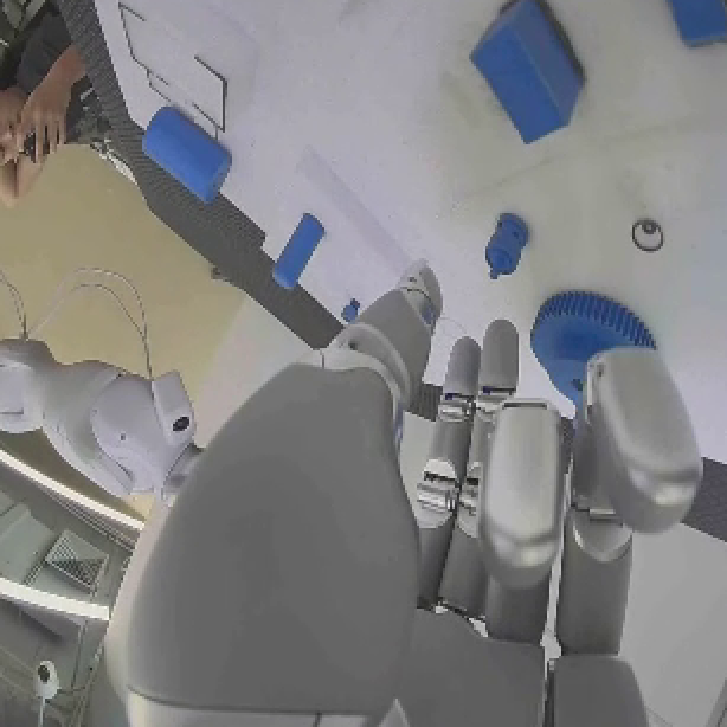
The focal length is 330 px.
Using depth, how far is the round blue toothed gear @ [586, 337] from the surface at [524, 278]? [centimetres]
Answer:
3.5 cm
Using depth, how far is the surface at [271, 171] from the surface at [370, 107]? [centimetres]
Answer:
10.5 cm
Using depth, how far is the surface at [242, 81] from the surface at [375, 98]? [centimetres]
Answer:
7.0 cm
